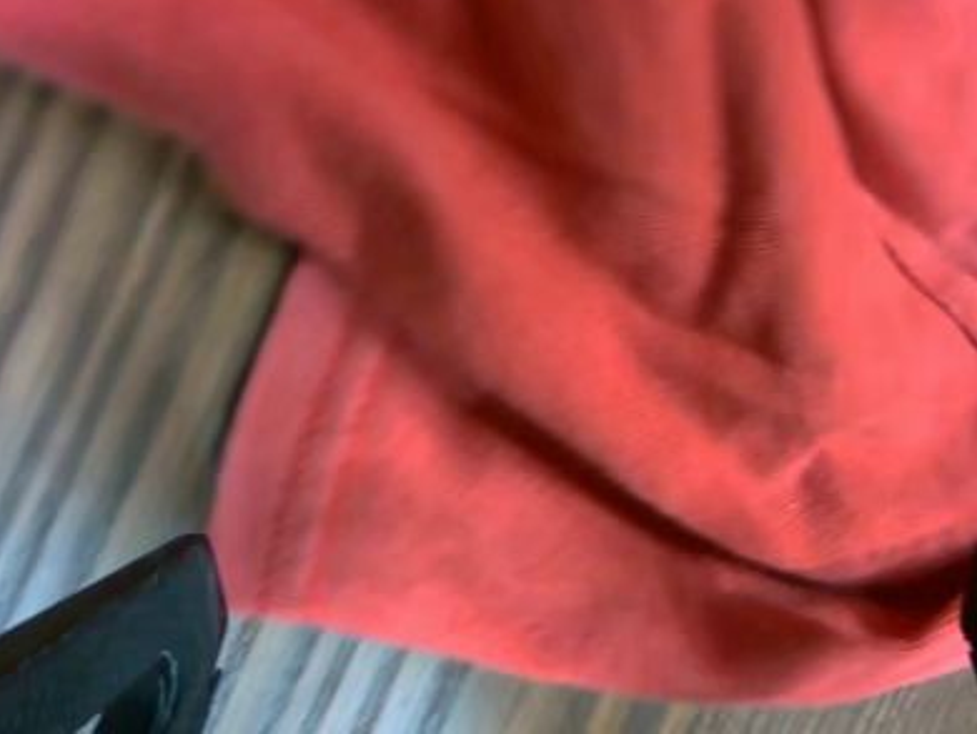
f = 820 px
Robot, is the red cloth at column 782, row 146 under 11 centimeters from your finger tips?
yep
